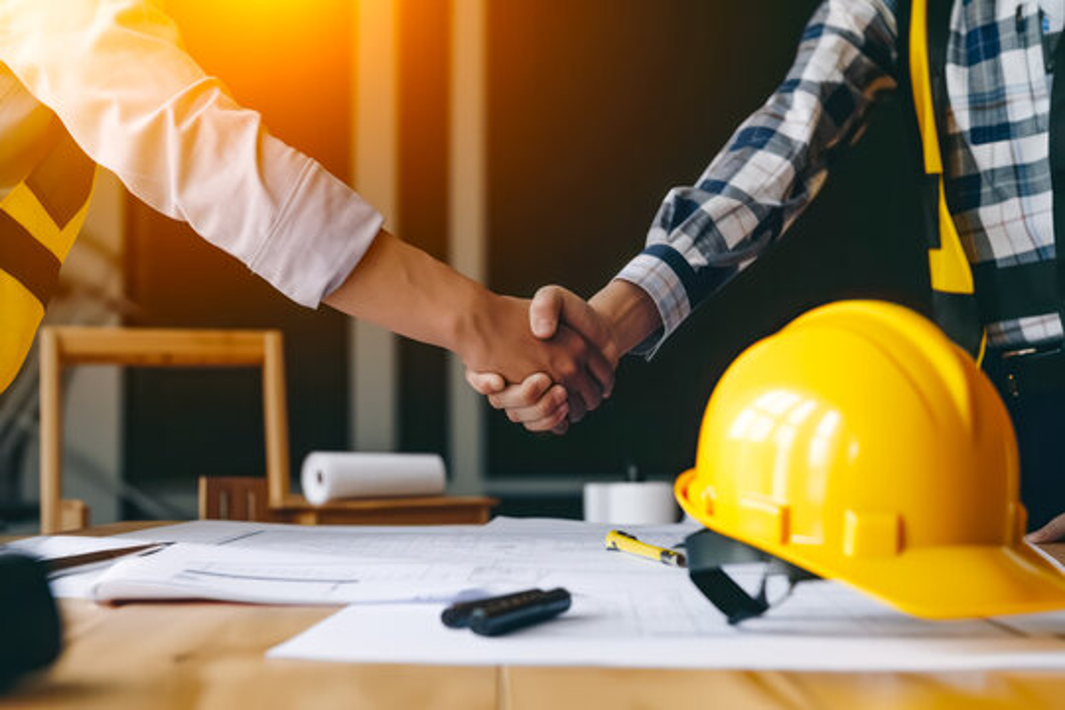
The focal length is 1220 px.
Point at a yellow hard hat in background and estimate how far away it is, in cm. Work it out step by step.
Location: (870, 464)
Edge pixels: (728, 373), (1064, 586)
Apparent size = √((1064 − 728)² + (586 − 373)²) = 398 px
Actual size ≈ 27.2 cm
Distance from the camera = focal length × actual size / apparent size = 1220 × 27.2 / 398 = 83.4 cm
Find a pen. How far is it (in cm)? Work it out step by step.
Location: (643, 549)
Edge pixels: (606, 537), (687, 563)
Apparent size = √((687 − 606)² + (563 − 537)²) = 85 px
Actual size ≈ 7.8 cm
Distance from the camera = focal length × actual size / apparent size = 1220 × 7.8 / 85 = 112.0 cm
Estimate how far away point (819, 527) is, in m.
0.840
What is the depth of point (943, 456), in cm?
82.7
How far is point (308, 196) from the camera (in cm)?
129.2
